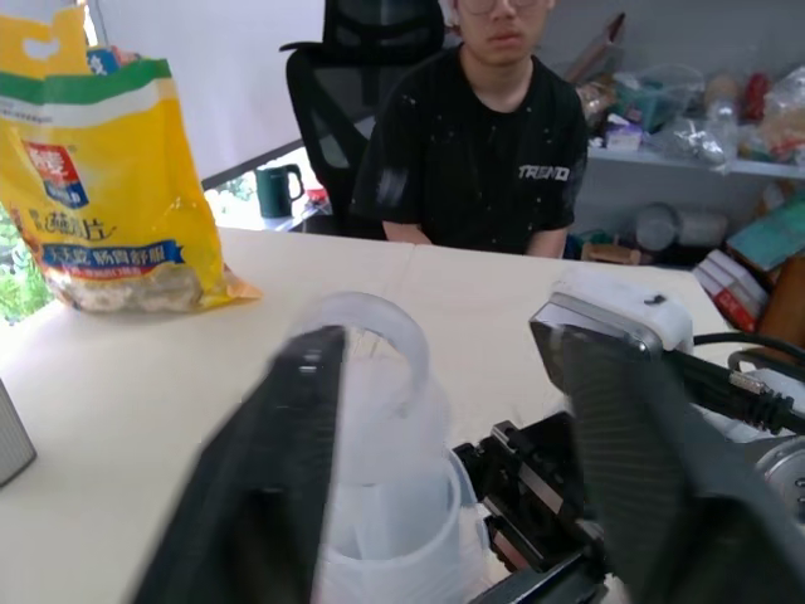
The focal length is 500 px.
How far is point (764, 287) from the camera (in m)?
1.349
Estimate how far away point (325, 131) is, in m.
1.158
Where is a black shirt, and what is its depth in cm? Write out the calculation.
Location: (487, 179)
Endpoints: (376, 126), (583, 173)
Span in the image = √((583 - 376)² + (173 - 126)²) = 212 px
True span ≈ 42.7 cm
Distance = focal length · true span / span in the image = 500 · 42.7 / 212 = 100.7 cm
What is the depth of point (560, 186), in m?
0.981
